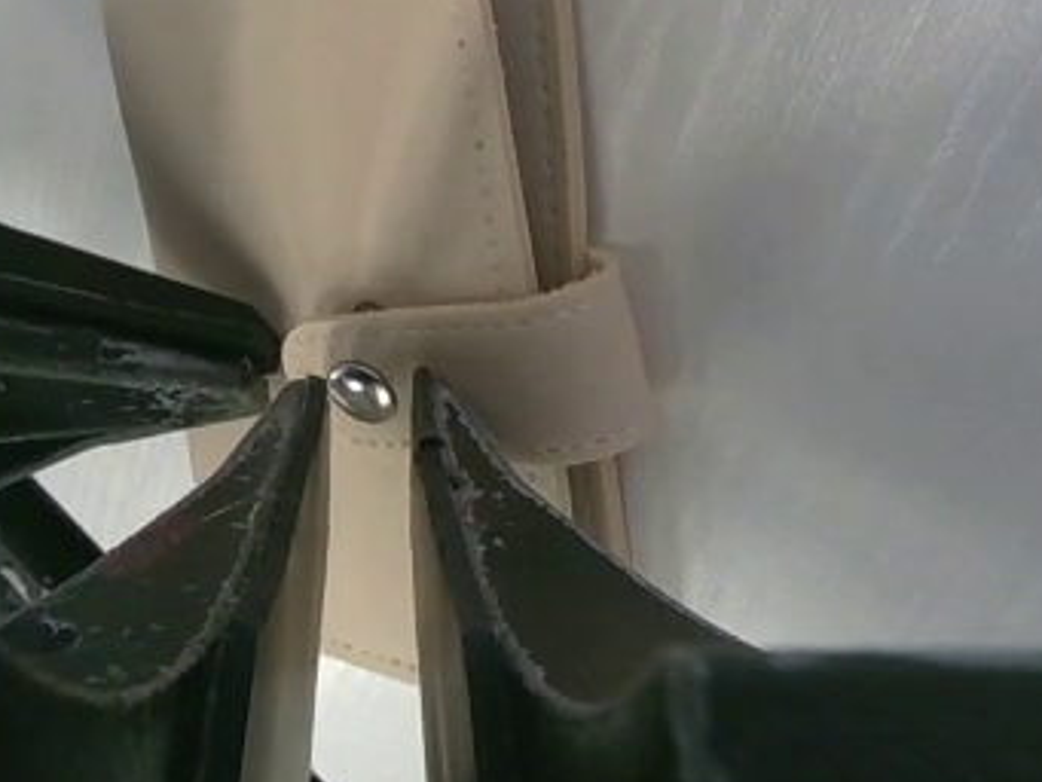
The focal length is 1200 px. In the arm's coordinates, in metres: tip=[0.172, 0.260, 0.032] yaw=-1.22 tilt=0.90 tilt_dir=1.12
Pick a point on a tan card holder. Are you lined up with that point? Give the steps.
Tan card holder: at (349, 96)
Where the gripper would land, going straight down: (395, 393)
Error right in the image ~ -0.010 m
Error up in the image ~ 0.037 m
Image right, in the arm's axes = (cos(yaw), sin(yaw)) = (cos(-1.22), sin(-1.22)) = (0.344, -0.939)
Image up, in the arm's axes = (-sin(yaw), cos(yaw)) = (0.939, 0.344)
Move = error right * image right + error up * image up = -0.010 * (0.344, -0.939) + 0.037 * (0.939, 0.344) = (0.031, 0.022) m
New position = tip + move = (0.172, 0.260) + (0.031, 0.022) = (0.203, 0.282) m
Distance to move = sqrt(0.031**2 + 0.022**2) = 0.038 m
Lined up (within 0.02 m)? 0.038 >= 0.02, so no
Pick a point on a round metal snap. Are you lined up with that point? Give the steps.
Round metal snap: at (355, 386)
Where the gripper would land, going straight down: (395, 393)
Error right in the image ~ -0.006 m
Error up in the image ~ -0.001 m
Image right, in the arm's axes = (cos(yaw), sin(yaw)) = (cos(-1.22), sin(-1.22)) = (0.344, -0.939)
Image up, in the arm's axes = (-sin(yaw), cos(yaw)) = (0.939, 0.344)
Move = error right * image right + error up * image up = -0.006 * (0.344, -0.939) + (-0.001) * (0.939, 0.344) = (-0.003, 0.005) m
New position = tip + move = (0.172, 0.260) + (-0.003, 0.005) = (0.169, 0.265) m
Distance to move = sqrt((-0.003)**2 + 0.005**2) = 0.006 m
Lined up (within 0.02 m)? 0.006 < 0.02, so yes
